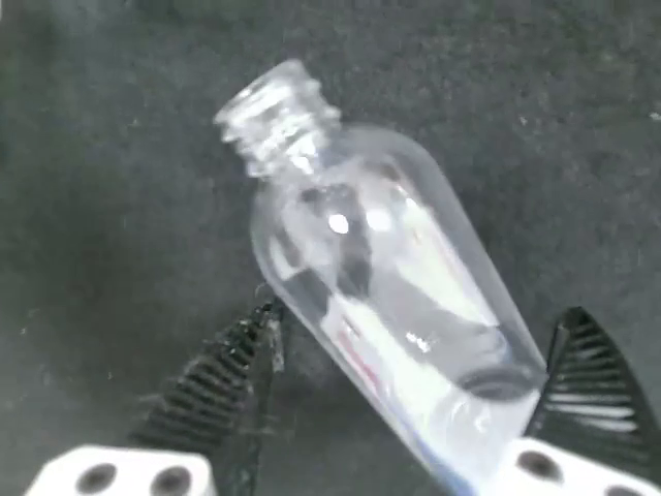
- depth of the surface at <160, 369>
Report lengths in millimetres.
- Roughly 143 mm.
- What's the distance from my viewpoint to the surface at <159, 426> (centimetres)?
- Somewhere near 8.6 cm.
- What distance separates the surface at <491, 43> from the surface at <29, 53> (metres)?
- I get 0.098 m.
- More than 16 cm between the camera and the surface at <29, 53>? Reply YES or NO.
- NO
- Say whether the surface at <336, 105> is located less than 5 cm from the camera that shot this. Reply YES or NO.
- NO
